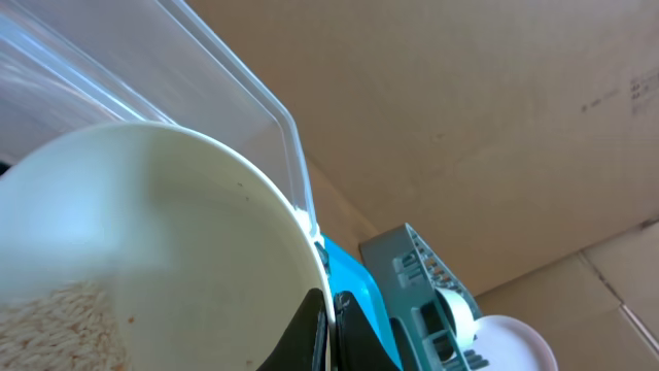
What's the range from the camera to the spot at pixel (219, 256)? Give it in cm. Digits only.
13.1
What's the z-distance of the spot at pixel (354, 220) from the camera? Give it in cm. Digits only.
75.5
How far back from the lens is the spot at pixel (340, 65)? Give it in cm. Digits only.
58.6
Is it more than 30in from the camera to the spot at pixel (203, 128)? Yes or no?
no
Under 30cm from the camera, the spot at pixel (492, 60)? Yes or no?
no
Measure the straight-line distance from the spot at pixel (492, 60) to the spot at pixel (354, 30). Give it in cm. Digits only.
27.0
